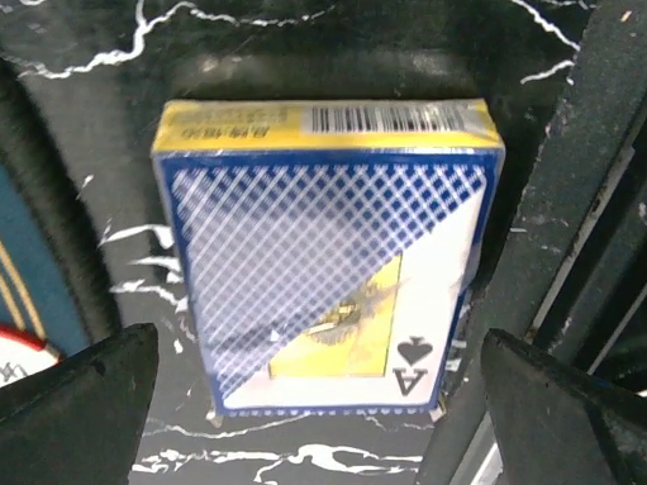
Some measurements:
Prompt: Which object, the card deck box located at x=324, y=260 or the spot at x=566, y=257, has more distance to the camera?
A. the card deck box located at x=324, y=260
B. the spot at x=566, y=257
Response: B

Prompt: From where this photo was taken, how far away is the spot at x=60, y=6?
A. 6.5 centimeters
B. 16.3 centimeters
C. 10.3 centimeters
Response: C

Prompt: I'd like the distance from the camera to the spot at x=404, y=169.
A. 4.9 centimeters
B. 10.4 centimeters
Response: B

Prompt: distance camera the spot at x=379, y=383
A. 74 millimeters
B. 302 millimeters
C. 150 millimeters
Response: C

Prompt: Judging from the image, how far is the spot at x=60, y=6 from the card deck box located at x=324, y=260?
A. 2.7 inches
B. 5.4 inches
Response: A

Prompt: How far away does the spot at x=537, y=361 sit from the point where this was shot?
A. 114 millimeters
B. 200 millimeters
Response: A

